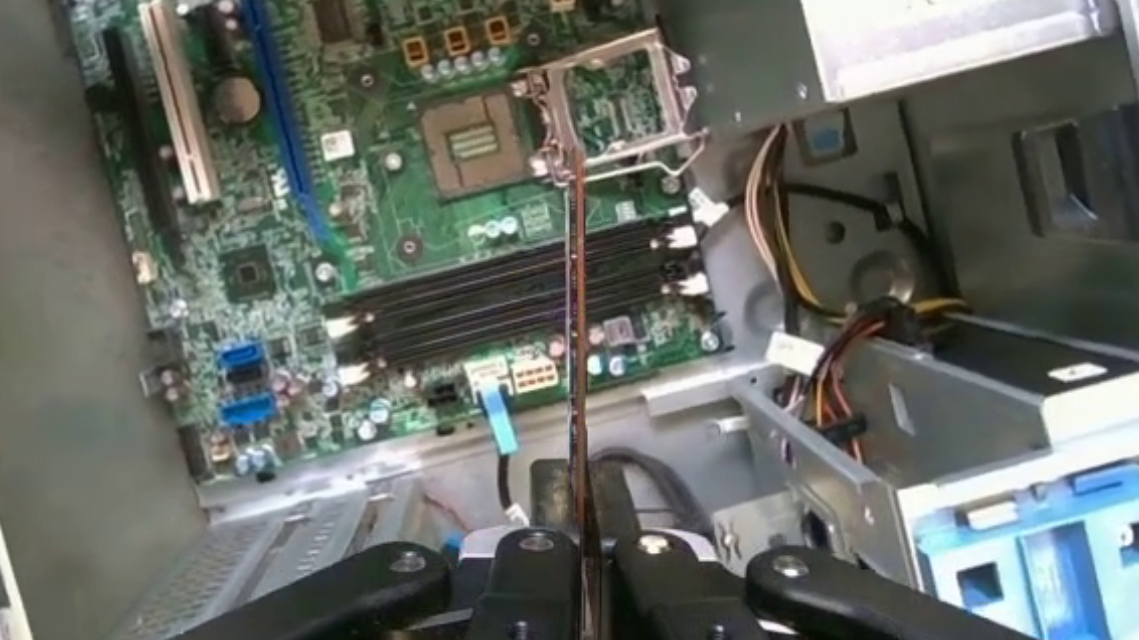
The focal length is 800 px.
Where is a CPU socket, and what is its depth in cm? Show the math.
Pixel: (483, 141)
Edges: (462, 100), (486, 189)
Apparent size = sqrt((486 - 462)**2 + (189 - 100)**2) = 92 px
Actual size ~ 4.0 cm
Depth = focal length * actual size / apparent size = 800 * 4.0 / 92 = 34.8 cm
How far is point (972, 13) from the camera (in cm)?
21.0
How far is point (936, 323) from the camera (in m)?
0.316
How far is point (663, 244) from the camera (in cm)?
34.3
